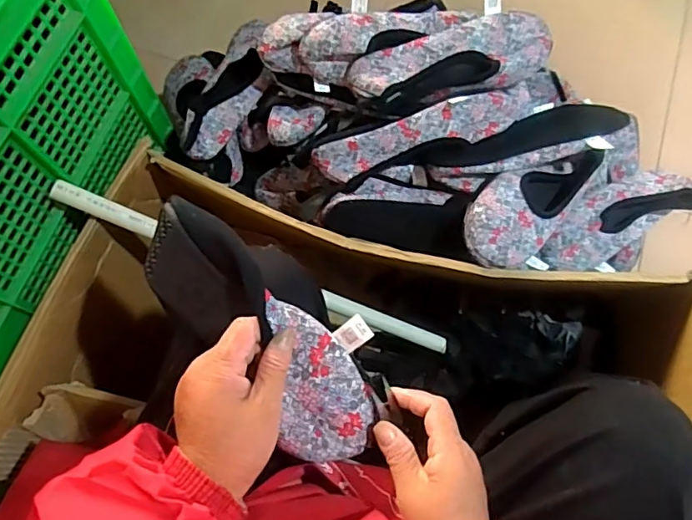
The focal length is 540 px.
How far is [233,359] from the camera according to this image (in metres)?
0.367

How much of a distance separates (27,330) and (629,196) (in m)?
0.798

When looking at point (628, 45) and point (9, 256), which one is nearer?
point (9, 256)

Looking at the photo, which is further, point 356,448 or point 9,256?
point 9,256

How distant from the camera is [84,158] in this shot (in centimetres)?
68.4

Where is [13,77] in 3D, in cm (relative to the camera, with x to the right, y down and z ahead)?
(-33.3, -18.3, 54.0)

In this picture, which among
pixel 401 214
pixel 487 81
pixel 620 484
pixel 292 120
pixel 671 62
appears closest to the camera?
pixel 620 484

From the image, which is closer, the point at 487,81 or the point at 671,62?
the point at 487,81

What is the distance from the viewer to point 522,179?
2.197 ft

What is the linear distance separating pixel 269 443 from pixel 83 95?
0.501 meters

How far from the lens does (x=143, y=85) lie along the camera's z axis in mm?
751

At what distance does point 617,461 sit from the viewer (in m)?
0.408

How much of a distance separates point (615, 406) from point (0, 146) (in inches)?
24.61

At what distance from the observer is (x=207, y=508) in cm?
33.8

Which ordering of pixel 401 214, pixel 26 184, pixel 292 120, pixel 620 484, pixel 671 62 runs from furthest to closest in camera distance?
1. pixel 671 62
2. pixel 401 214
3. pixel 292 120
4. pixel 26 184
5. pixel 620 484

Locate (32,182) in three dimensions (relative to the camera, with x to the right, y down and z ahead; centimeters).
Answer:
(-35.5, -8.8, 61.1)

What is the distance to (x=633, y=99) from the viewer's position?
3.659 ft

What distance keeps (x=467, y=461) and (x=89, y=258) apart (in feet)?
1.716

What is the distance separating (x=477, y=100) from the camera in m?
0.671

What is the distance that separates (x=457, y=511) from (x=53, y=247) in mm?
567

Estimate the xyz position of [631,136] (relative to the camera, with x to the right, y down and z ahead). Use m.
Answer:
(0.434, -0.187, 0.820)

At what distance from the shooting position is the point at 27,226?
2.044ft

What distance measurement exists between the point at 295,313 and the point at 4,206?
0.388 m
